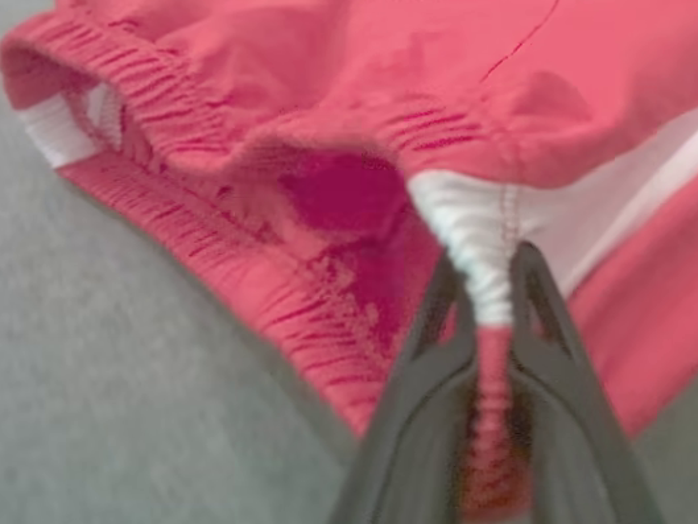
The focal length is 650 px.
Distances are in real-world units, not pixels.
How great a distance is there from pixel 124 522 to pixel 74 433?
2.3cm

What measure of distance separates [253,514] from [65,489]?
38mm

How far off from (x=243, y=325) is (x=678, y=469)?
0.404 ft

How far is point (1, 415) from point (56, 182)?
7.5 centimetres

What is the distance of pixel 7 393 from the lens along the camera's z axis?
6.27 inches

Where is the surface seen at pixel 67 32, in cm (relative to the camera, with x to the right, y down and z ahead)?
(-7.1, -6.0, 17.9)

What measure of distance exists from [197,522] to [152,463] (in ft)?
0.053

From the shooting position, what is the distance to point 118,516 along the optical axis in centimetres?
14.5

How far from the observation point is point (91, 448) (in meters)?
0.153

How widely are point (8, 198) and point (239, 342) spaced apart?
3.18 inches

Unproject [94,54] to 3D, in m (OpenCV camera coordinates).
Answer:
(-0.063, -0.053, 0.175)

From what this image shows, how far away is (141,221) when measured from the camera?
0.619 ft

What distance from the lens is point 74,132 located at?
197 mm

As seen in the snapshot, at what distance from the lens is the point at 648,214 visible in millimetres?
117

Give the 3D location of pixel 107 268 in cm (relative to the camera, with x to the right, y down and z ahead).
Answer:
(-6.1, 0.1, 18.5)

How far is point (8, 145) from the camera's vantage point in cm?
21.4

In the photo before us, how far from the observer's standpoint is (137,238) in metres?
0.193

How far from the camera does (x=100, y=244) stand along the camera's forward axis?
0.190 metres
